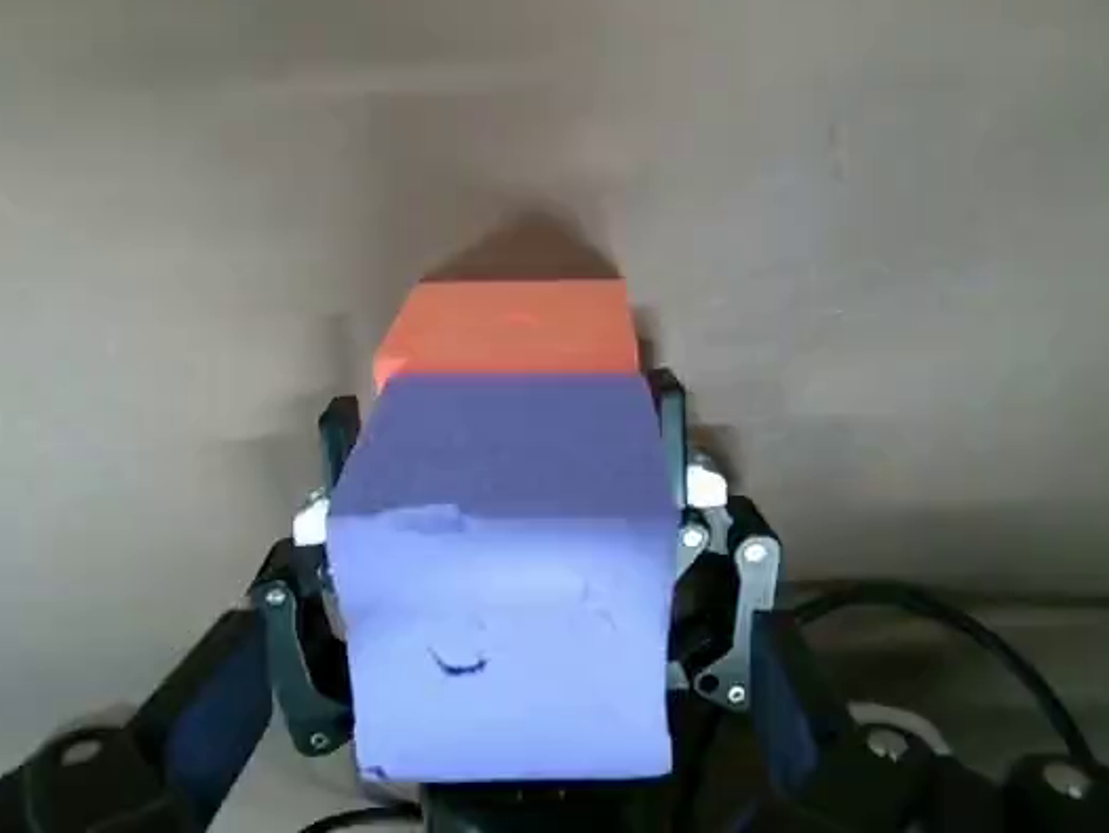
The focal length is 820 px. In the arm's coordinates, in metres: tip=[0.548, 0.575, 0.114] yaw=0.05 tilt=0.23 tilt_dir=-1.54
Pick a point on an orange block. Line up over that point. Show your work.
Orange block: at (509, 330)
Where the gripper would land: (516, 616)
Gap right in the picture ~ -0.005 m
Gap up in the picture ~ 0.036 m
Picture right, in the arm's axes = (cos(yaw), sin(yaw)) = (cos(0.05), sin(0.05)) = (0.999, 0.050)
Picture up, in the arm's axes = (-sin(yaw), cos(yaw)) = (-0.050, 0.999)
Move = gap right * picture right + gap up * picture up = -0.005 * (0.999, 0.050) + 0.036 * (-0.050, 0.999) = (-0.007, 0.036) m
Target = tip + move = (0.548, 0.575) + (-0.007, 0.036) = (0.541, 0.611) m
Length of the move = sqrt((-0.007)**2 + 0.036**2) = 0.037 m
Lined up to begin with (within 0.02 m)? 0.037 >= 0.02, so no
